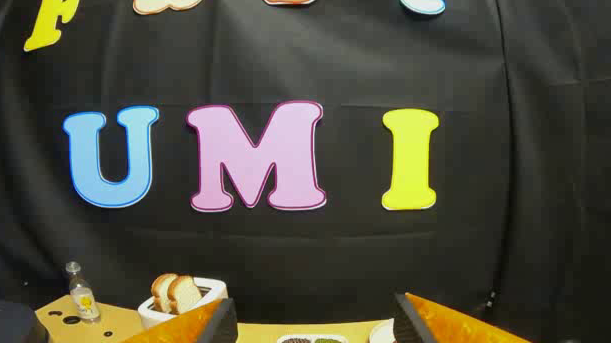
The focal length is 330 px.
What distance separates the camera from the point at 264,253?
85.0cm

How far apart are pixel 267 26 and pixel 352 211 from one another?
629mm

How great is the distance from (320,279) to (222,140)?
511 millimetres

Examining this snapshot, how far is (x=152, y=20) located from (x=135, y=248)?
754 mm

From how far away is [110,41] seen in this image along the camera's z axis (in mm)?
755

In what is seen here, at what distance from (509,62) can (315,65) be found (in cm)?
68.3

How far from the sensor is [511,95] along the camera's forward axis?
895 millimetres

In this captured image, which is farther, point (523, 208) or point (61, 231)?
point (523, 208)

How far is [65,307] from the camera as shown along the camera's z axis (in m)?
0.67

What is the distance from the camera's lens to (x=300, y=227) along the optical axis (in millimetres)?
858

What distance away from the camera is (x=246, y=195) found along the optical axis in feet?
2.76

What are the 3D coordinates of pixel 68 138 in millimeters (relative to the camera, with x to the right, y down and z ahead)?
(-688, -100, 745)

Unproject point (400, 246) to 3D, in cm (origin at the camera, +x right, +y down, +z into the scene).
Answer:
(27.5, 24.9, 88.8)

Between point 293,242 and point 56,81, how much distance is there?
2.955 ft

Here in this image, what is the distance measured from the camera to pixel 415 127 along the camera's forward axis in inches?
34.52

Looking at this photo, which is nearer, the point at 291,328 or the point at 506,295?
the point at 291,328

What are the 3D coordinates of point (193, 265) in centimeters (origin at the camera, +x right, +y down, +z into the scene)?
(-31.3, 30.1, 83.2)

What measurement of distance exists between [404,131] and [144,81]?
2.468 feet

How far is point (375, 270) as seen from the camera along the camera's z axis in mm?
882

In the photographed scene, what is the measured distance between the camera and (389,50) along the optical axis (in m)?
0.85

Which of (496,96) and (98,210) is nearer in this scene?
(98,210)
